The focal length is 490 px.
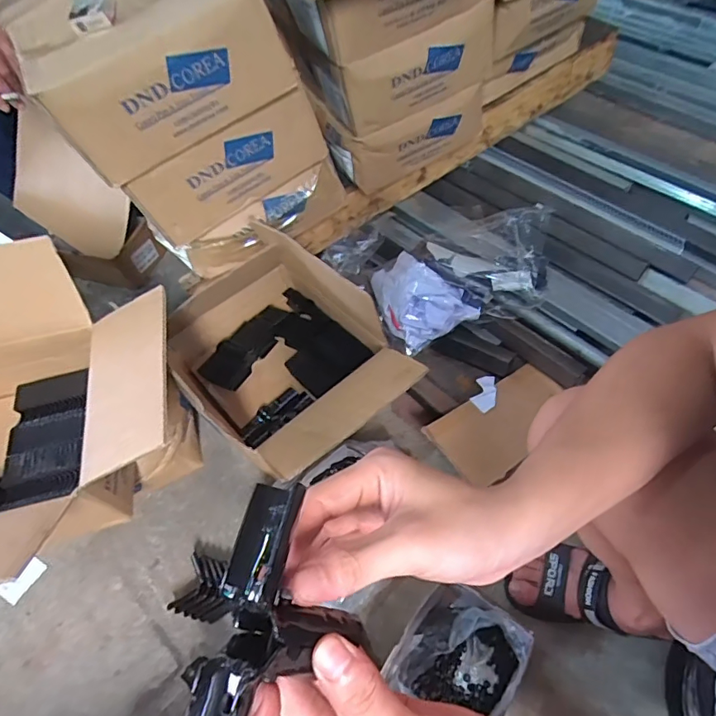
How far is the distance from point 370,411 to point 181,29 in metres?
0.530

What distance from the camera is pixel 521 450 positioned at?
769mm

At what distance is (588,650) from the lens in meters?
0.647

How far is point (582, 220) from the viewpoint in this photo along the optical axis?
1004mm

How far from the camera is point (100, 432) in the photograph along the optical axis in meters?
0.678

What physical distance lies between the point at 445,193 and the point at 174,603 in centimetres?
95.2

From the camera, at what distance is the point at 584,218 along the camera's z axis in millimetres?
1008

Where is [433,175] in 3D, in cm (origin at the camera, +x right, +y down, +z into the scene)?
(17.8, -41.3, 110.0)

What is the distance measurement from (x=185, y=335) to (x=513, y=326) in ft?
2.007

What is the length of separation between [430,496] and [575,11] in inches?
46.22

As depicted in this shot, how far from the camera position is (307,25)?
76.6cm

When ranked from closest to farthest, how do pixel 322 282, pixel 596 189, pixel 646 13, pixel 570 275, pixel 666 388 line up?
pixel 666 388
pixel 322 282
pixel 570 275
pixel 596 189
pixel 646 13

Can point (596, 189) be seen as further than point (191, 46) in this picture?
Yes

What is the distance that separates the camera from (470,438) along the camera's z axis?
0.783 meters

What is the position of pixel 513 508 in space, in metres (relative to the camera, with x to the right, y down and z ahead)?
(0.085, 0.082, 0.254)

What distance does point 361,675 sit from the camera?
21.4cm

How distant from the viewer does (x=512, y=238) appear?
0.900 metres

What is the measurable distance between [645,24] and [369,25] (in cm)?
129.4

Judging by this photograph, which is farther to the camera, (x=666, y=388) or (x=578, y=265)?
(x=578, y=265)

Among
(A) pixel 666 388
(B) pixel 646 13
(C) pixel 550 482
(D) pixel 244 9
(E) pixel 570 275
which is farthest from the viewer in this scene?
(B) pixel 646 13

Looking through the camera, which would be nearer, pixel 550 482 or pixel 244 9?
pixel 550 482

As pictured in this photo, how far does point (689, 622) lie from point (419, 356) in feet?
2.028

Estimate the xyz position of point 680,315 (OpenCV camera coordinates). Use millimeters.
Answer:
(623, -82, 869)
